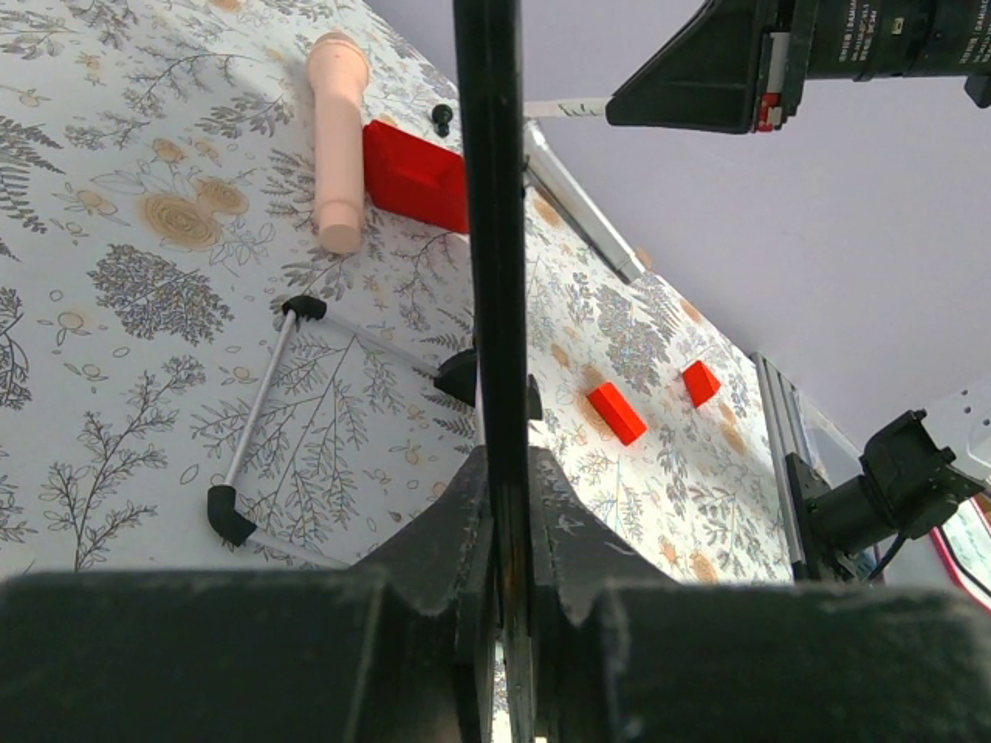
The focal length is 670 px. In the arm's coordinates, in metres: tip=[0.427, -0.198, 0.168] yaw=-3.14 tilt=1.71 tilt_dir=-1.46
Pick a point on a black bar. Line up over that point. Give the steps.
Black bar: at (488, 209)
Where the gripper would land: (241, 708)
Offset right in the picture: about -0.048 m (as if seen from straight overhead; perspective puts the point's pixel right of the landing spot)
Offset up in the picture: about -0.037 m (as if seen from straight overhead; perspective puts the point's pixel above the landing spot)
Picture right, in the arm's axes = (cos(yaw), sin(yaw)) = (cos(-3.14), sin(-3.14)) = (-1.000, -0.002)
Picture up, in the arm's axes = (-sin(yaw), cos(yaw)) = (0.002, -1.000)
Move = offset right * picture right + offset up * picture up = -0.048 * (-1.000, -0.002) + (-0.037) * (0.002, -1.000) = (0.048, 0.037) m
New position = tip + move = (0.427, -0.198) + (0.048, 0.037) = (0.475, -0.161) m
Length of the move = sqrt(0.048^2 + 0.037^2) = 0.061 m
Lined up already (within 0.02 m)? 0.061 >= 0.02, so no
